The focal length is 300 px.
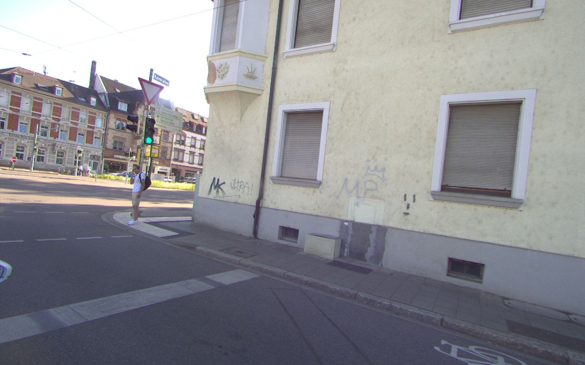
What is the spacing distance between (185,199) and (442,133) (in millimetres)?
18946

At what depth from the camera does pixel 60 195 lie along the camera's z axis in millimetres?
13845

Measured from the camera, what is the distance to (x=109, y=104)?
5437 cm

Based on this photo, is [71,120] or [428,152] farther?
[71,120]

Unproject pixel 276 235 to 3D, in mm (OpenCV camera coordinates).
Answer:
(-457, 1154, 7961)

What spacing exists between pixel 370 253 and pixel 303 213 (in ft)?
6.40

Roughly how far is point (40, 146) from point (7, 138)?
3.84 meters

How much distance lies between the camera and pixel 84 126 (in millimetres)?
50971

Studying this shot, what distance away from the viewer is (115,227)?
826 centimetres

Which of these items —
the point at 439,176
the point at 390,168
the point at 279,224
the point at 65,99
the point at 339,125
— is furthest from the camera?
the point at 65,99

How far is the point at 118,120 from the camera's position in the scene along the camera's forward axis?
55.6 metres

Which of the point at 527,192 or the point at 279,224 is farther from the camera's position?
the point at 279,224

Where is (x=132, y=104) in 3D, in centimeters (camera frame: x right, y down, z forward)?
(-3151, -1615, 5866)

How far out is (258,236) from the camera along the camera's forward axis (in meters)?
8.23

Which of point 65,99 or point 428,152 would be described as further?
point 65,99

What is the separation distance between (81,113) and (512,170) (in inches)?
2407

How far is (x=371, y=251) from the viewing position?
6631mm

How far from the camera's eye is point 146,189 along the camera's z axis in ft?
29.5

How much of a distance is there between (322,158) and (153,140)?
5.49 metres

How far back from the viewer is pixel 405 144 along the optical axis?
6469 millimetres

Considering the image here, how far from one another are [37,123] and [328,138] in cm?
5570

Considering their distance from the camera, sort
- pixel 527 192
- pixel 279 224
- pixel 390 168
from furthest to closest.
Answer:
pixel 279 224
pixel 390 168
pixel 527 192

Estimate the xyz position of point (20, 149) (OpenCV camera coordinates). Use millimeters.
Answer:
(-40333, -5804, 44406)
